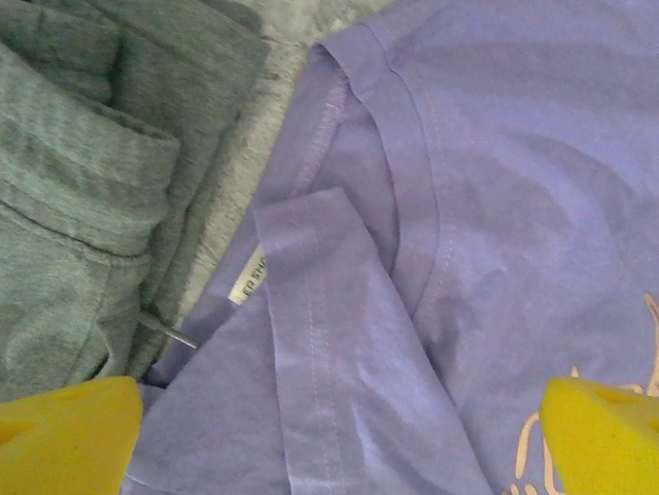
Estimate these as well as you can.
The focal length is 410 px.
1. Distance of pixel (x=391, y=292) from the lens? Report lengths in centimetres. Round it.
approximately 18 cm
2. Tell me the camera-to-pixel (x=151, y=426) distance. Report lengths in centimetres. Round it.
approximately 19 cm
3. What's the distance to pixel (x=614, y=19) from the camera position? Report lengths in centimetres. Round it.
approximately 17 cm
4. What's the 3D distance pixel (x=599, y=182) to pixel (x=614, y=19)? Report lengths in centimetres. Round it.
approximately 7 cm
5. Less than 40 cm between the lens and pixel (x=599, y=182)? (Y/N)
Y
